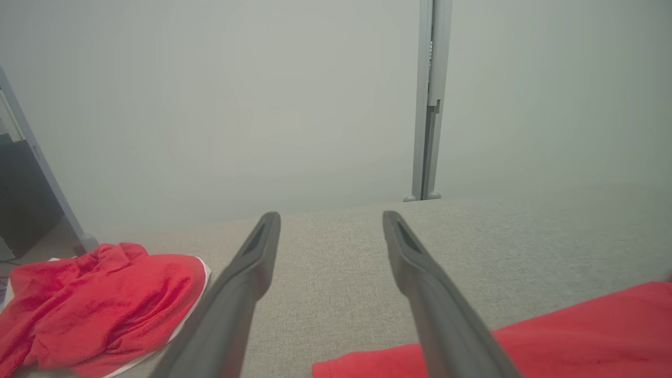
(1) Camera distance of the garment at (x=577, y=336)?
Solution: 18.0 cm
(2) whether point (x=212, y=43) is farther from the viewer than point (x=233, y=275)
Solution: yes
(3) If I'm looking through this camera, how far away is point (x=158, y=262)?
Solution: 24.9 cm
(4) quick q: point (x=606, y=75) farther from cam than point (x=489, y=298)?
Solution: yes
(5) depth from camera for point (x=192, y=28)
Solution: 51.6 cm
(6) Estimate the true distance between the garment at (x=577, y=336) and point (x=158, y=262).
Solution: 36.3 cm
